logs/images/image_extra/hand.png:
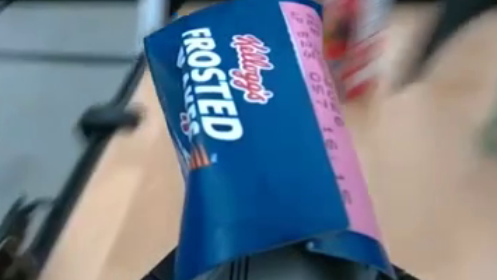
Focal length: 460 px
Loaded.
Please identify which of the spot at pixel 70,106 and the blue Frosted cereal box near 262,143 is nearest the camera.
The blue Frosted cereal box near 262,143 is closer.

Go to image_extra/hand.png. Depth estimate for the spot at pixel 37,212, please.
Looks like 338 millimetres.

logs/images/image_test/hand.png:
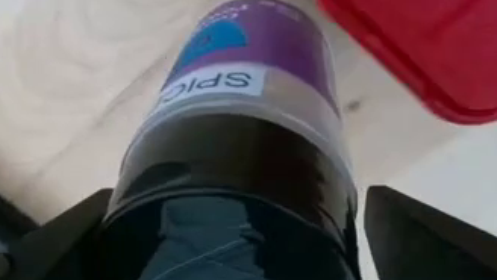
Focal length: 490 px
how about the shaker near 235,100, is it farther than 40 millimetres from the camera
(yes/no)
yes

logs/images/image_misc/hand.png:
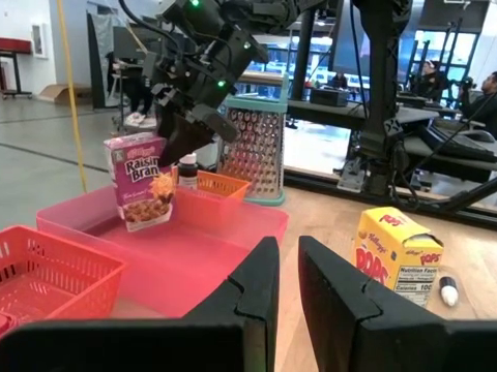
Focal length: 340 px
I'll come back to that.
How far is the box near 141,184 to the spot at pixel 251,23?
Somewhere around 254 millimetres.

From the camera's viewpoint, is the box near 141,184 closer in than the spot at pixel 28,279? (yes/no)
no

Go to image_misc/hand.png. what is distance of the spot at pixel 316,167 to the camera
I'd estimate 974 millimetres.

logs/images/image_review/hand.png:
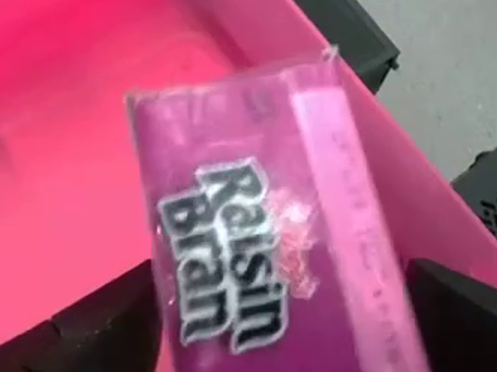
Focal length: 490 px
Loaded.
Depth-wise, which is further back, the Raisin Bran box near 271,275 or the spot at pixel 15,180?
The spot at pixel 15,180 is deeper.

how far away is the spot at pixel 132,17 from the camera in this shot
Roughly 221 millimetres.

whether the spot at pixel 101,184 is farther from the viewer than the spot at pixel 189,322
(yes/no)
yes

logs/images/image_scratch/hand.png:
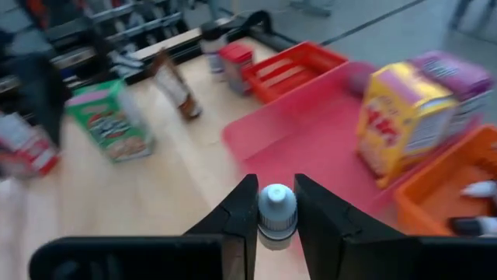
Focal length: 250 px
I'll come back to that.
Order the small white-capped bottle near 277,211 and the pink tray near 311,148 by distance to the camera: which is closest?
The closer one is the small white-capped bottle.

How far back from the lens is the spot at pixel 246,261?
Around 63 millimetres.

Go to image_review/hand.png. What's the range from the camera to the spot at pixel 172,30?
I'd estimate 234 millimetres.

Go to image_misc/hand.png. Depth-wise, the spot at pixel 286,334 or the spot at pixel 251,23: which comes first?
That's the spot at pixel 286,334.

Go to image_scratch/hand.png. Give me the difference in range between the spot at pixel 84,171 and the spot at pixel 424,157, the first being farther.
About 145 millimetres.

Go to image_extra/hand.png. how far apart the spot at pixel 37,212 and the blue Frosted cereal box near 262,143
316 millimetres

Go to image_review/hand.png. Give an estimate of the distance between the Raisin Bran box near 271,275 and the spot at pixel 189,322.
approx 15 millimetres

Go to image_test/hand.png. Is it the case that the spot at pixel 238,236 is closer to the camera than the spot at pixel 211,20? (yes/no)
yes

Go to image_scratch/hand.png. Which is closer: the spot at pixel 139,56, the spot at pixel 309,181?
the spot at pixel 309,181

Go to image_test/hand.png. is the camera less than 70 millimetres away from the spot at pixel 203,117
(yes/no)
no

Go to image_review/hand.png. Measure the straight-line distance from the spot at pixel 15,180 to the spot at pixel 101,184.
Roughly 38 millimetres in a straight line.

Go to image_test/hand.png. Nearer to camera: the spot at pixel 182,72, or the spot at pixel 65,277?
The closer one is the spot at pixel 65,277.

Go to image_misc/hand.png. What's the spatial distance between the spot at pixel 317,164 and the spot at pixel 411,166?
Straight line: 262 millimetres.

